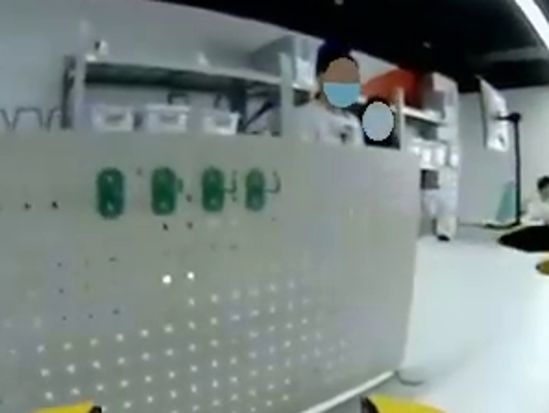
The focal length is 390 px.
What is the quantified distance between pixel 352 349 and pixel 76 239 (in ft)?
1.34

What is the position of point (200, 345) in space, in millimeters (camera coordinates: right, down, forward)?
(-76, 147, 392)

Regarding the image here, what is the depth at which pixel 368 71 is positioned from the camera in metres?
4.18

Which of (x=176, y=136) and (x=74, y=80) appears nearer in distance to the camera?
(x=176, y=136)

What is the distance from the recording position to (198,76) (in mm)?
2652

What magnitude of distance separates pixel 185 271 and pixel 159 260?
30 mm

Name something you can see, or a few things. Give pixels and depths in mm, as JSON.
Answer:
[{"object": "white perforated mounting plate", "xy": [165, 315], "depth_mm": 366}]

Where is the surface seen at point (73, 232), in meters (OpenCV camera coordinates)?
(-0.174, 0.022, 0.309)

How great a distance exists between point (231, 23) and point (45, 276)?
3.40 m

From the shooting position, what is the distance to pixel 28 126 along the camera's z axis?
228.5 centimetres

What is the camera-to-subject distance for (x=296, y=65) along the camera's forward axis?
2934mm

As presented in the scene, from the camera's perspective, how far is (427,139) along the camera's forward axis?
4426mm

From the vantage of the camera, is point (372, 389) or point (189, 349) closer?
point (189, 349)

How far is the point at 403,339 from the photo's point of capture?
0.62 meters

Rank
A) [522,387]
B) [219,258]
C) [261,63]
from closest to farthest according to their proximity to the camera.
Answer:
1. [219,258]
2. [522,387]
3. [261,63]

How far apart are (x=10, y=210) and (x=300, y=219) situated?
311mm

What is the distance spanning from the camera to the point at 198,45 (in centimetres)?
305.0

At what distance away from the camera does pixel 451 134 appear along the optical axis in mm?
4712
